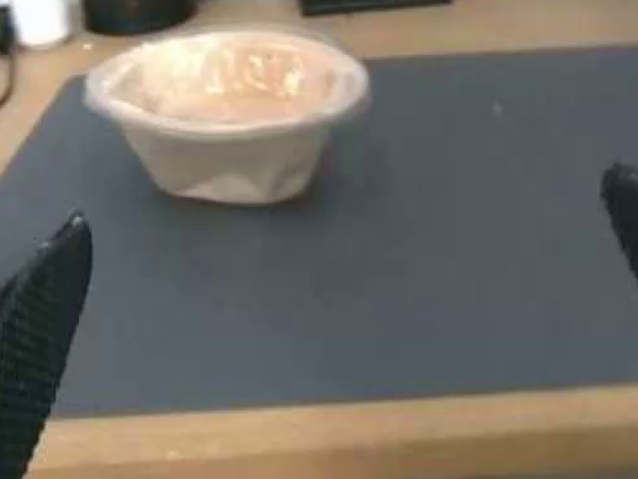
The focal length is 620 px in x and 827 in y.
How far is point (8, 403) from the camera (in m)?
0.089
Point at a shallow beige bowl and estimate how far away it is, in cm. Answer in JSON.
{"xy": [261, 97], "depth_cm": 48.7}
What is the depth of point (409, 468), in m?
0.274
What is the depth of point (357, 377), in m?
0.306
